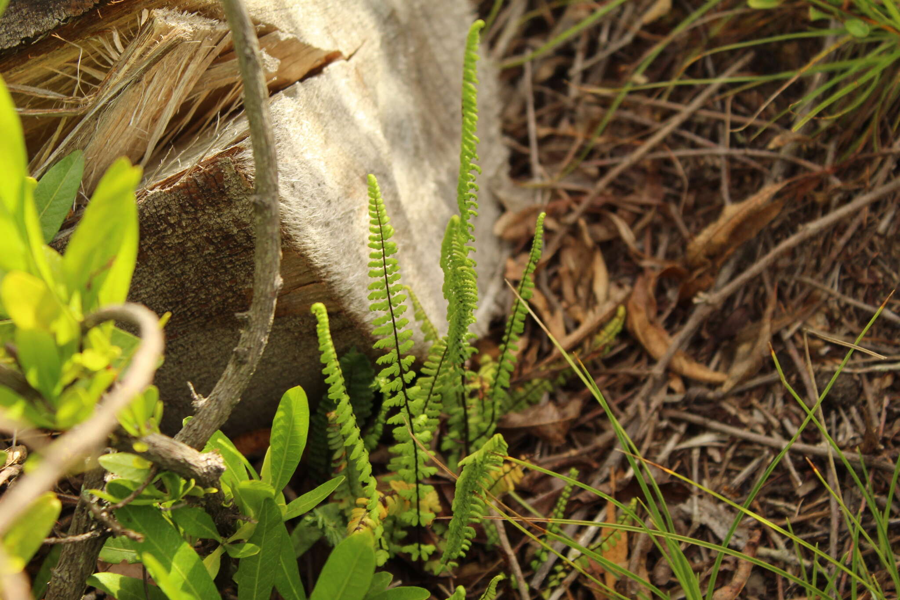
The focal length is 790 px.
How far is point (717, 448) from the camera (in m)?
0.360
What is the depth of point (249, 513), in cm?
26.5
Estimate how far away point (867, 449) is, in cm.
33.5
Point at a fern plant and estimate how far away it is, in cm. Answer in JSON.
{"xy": [432, 381], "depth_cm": 30.8}
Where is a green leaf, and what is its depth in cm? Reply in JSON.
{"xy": [106, 239], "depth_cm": 22.4}
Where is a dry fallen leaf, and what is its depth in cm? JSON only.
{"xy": [728, 237], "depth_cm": 40.0}
